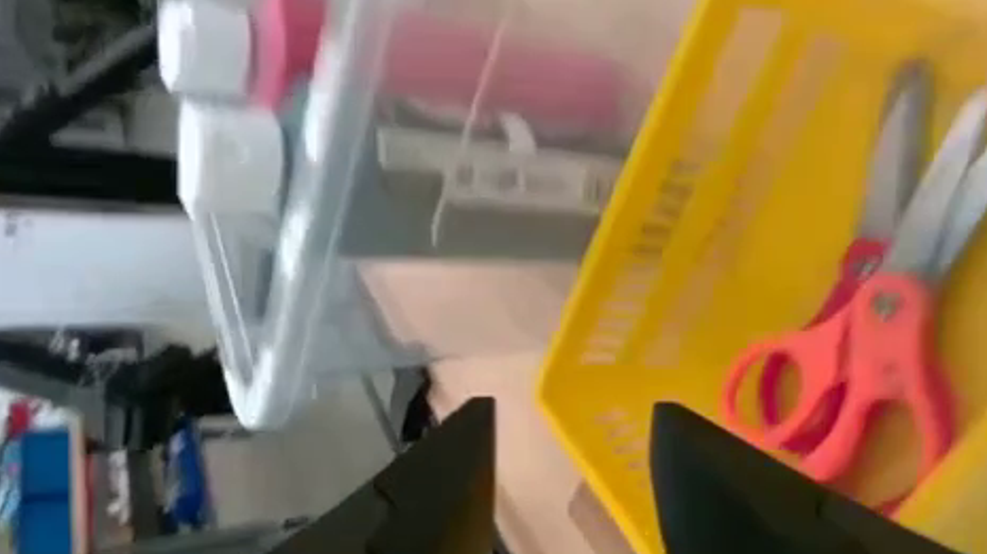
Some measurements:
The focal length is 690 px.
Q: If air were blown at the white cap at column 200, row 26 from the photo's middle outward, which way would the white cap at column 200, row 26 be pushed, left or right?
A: left
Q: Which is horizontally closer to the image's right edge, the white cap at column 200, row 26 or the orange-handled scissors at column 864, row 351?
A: the orange-handled scissors
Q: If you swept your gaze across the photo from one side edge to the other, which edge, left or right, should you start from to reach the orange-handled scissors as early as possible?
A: right
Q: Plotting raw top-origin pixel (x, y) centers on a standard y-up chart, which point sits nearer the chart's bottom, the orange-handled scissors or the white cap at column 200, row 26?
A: the white cap
